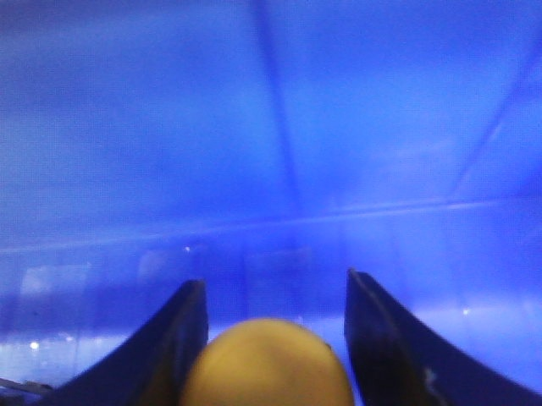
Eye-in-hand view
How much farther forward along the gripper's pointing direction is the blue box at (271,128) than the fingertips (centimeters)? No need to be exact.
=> 3 centimeters.
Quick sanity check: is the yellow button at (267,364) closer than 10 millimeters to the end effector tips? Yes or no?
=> No.
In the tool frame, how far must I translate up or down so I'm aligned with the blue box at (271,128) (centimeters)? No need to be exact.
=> Up: 4 centimeters.
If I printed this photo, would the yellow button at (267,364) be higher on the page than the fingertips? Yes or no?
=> No.
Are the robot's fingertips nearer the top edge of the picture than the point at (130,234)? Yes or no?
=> No.
